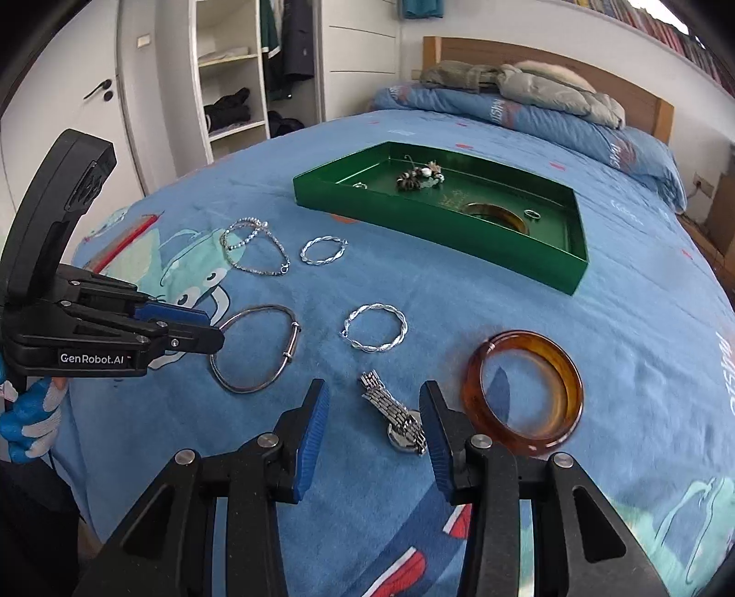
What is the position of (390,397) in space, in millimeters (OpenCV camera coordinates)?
(8, 42, 139)

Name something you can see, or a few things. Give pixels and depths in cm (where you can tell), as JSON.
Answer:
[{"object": "silver watch", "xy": [398, 416], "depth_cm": 13.1}, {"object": "green tray", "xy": [414, 221], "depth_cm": 23.6}, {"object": "open wardrobe", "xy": [239, 78]}, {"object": "plain silver bangle", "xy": [257, 349]}, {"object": "amber bangle", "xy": [524, 391]}]

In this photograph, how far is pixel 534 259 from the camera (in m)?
0.194

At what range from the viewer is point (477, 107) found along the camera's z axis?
929 mm

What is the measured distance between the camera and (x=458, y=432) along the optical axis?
0.269ft

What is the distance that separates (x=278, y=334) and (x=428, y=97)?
1.357m

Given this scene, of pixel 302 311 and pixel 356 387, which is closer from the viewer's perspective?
pixel 356 387

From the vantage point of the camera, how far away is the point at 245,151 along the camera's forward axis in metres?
0.593

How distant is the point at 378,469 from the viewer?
4.68 inches

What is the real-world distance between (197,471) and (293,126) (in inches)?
67.66

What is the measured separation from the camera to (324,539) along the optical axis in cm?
9.5

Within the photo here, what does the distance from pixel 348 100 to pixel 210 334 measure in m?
1.685

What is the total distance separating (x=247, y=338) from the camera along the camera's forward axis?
0.589 ft

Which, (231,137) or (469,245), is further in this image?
(231,137)

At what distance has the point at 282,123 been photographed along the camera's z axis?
125.4cm

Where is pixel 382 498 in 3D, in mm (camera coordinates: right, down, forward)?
(4, 84, 109)

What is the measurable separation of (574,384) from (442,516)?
10.4 centimetres

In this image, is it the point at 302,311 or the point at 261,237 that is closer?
the point at 302,311
